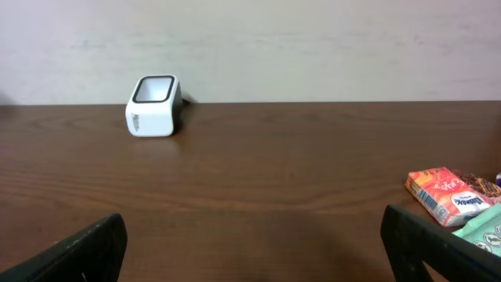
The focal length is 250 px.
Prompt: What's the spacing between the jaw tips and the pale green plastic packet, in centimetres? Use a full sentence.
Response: The gap between the jaw tips and the pale green plastic packet is about 29.2 centimetres.

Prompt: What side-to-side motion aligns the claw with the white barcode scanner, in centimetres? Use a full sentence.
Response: The lateral shift required before the jaws line up with the white barcode scanner is 17.6 centimetres left.

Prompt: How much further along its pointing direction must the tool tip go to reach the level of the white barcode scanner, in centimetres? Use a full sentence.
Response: The remaining forward travel before the fingers are even with the white barcode scanner is 37.4 centimetres.

